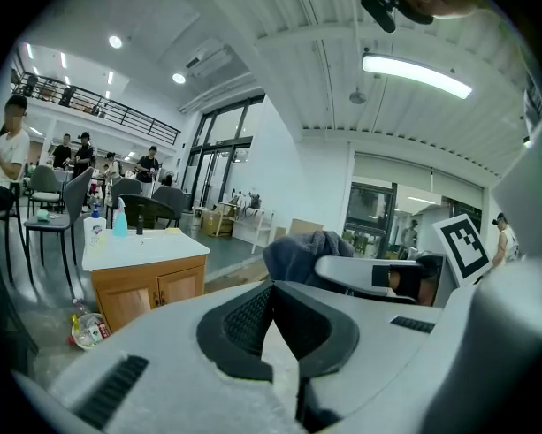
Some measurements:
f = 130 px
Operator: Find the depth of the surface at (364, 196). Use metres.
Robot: 2.325 metres
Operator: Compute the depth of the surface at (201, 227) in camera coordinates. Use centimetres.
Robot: 281.6 centimetres
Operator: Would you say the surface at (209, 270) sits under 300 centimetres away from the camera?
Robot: Yes
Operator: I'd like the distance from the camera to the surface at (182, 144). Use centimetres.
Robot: 486.3 centimetres
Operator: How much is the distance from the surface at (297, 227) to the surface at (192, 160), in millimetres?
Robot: 5192 millimetres
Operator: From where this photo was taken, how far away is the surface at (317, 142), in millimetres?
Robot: 2564 millimetres
